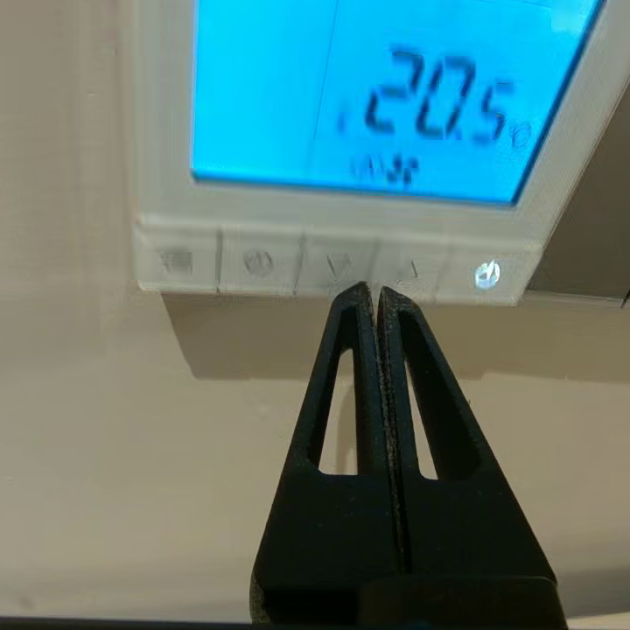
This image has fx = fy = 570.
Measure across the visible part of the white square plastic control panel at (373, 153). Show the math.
Physical size ≈ 8.9 cm
Edge pixels: (136, 153), (592, 153)
Apparent size = 592 - 136 = 456 px
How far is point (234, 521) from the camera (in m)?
0.210
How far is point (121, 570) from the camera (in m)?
0.220
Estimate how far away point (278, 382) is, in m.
0.165
